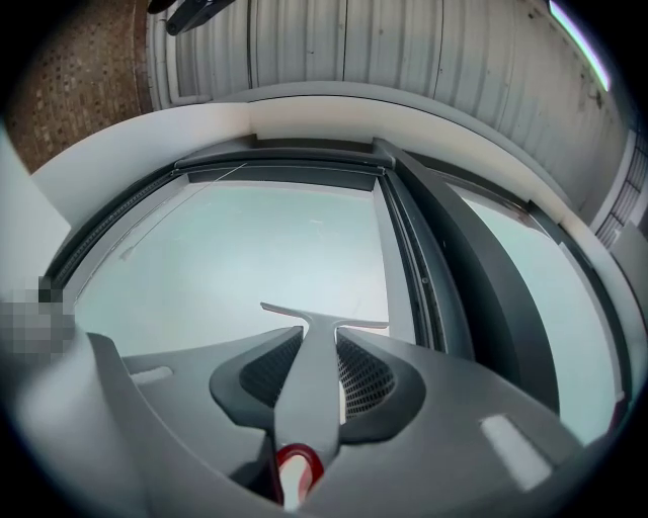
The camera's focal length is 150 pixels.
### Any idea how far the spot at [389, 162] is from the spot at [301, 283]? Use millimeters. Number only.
391

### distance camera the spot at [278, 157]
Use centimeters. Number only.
38.9

